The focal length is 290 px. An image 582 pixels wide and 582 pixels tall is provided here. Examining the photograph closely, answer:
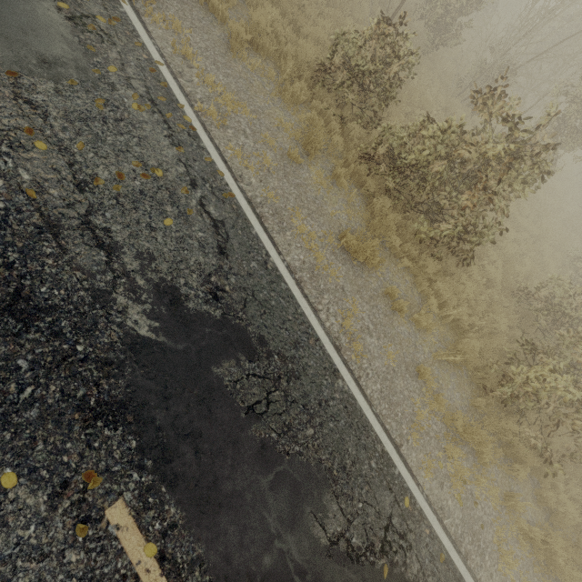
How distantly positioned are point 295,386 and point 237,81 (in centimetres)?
682

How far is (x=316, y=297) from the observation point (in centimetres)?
570

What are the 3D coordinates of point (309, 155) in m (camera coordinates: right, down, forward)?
(0.45, -3.32, 7.10)

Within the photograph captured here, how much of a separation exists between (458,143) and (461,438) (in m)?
6.50

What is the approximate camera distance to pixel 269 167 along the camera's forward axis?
6.30m

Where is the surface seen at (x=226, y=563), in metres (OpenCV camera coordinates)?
(-0.76, 3.22, 3.44)

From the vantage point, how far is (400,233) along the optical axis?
769cm

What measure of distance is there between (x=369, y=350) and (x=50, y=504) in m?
5.13

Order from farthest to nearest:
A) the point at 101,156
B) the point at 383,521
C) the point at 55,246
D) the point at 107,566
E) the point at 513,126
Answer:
the point at 513,126, the point at 383,521, the point at 101,156, the point at 55,246, the point at 107,566

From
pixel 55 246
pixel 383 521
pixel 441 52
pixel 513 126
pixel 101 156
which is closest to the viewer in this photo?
pixel 55 246

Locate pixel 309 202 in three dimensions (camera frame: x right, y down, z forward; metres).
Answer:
(0.42, -2.00, 6.55)

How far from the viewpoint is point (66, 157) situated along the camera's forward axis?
407cm

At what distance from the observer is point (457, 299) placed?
7828 mm

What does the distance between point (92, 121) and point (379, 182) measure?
6484 millimetres

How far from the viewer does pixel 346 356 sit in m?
5.58

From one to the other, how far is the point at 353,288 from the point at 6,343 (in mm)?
5483

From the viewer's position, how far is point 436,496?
5547mm

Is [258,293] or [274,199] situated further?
[274,199]

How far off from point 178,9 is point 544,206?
55.2ft

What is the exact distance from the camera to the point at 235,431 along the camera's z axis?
3973mm

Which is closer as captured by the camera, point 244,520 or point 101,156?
point 244,520

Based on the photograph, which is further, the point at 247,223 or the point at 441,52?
the point at 441,52

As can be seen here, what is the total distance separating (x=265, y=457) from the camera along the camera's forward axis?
4.05 metres
